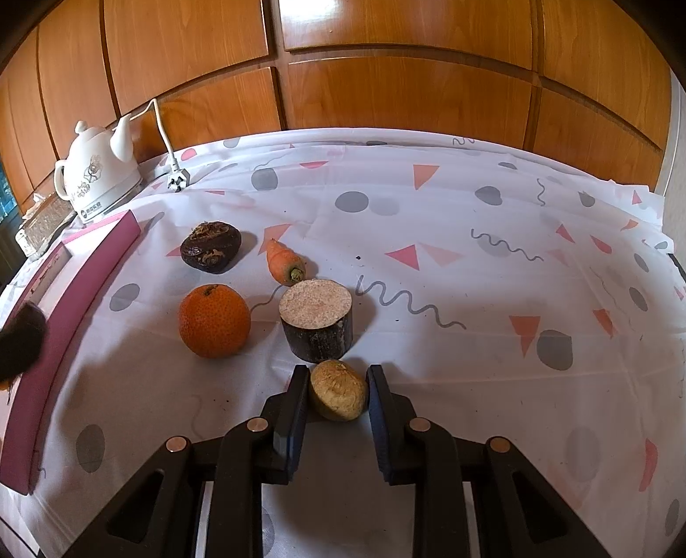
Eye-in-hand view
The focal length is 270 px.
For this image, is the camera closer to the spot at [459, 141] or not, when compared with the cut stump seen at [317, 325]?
no
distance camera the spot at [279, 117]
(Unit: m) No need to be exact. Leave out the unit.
0.37
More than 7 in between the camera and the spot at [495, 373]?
no
